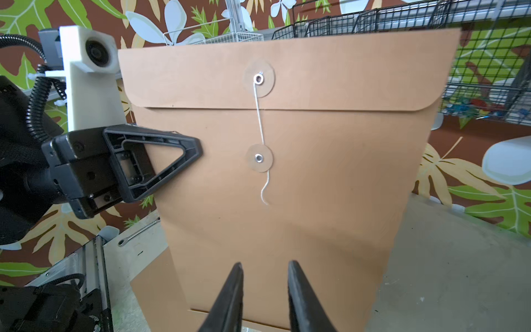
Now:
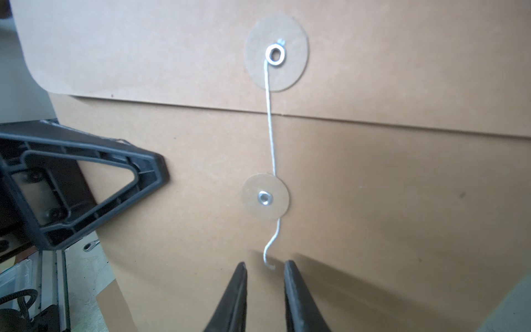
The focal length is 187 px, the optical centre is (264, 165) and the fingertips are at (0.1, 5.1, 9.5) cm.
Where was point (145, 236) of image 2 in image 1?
[186, 194]
